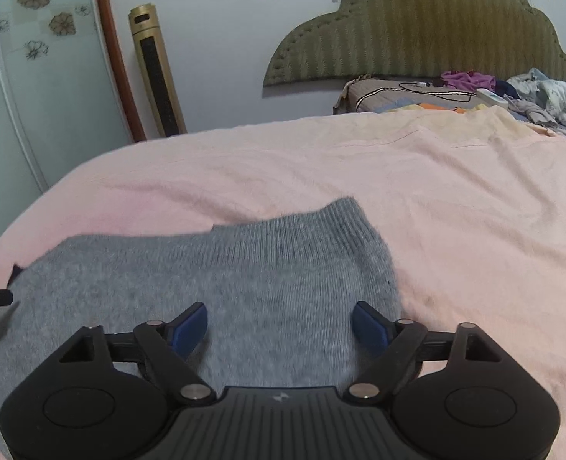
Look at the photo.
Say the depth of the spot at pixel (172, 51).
1196 millimeters

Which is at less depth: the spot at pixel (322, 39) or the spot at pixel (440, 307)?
the spot at pixel (440, 307)

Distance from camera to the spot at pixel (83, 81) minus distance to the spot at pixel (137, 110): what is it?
-411 millimeters

